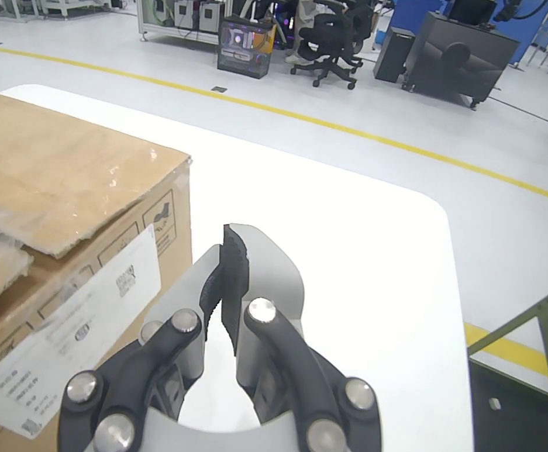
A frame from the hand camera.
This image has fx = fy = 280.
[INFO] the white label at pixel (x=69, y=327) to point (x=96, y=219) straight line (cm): 6
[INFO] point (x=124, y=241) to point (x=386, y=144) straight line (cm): 221
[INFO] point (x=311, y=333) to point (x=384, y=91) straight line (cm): 314
